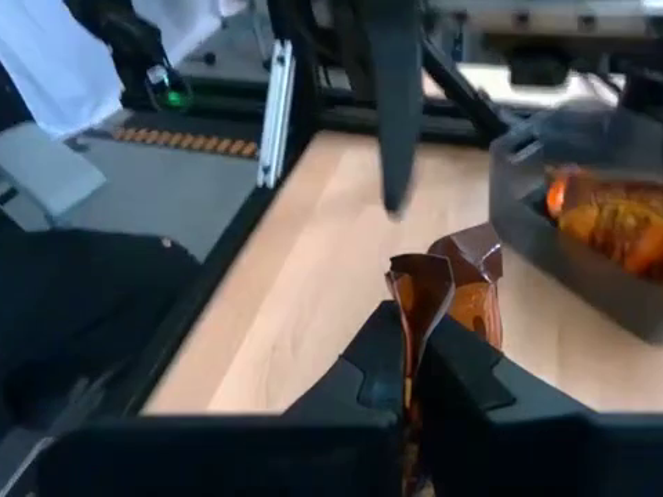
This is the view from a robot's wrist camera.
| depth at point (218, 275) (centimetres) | 41.5 |
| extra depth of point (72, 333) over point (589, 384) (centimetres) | 33.1 |
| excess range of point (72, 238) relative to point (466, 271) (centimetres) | 66.8 |
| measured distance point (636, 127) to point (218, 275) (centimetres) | 41.6 |
